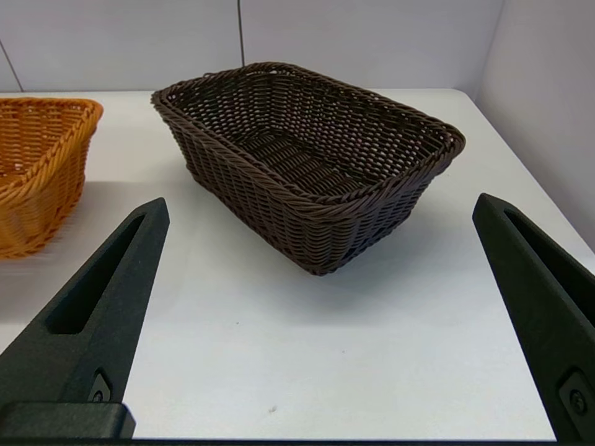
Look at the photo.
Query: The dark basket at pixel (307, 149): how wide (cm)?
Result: 19.1
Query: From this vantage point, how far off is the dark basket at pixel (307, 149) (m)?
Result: 0.499
